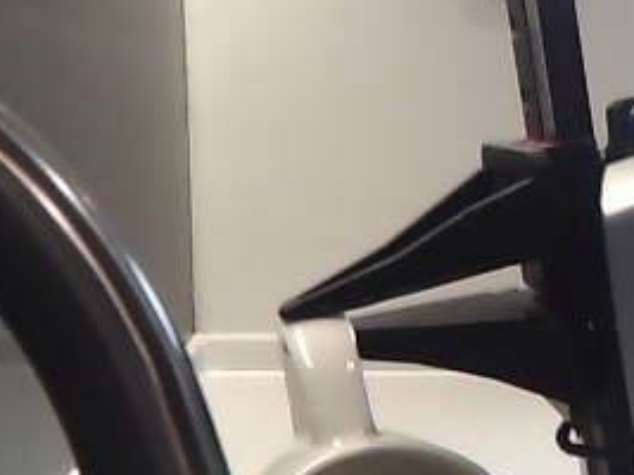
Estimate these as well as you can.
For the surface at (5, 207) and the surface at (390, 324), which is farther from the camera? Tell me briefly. The surface at (390, 324) is further.
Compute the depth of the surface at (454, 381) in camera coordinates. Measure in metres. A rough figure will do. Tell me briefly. The depth is 1.34 m.
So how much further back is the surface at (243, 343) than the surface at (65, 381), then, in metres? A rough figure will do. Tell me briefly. Around 1.22 m, I think.
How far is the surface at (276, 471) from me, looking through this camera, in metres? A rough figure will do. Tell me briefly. Estimated at 0.30 m.
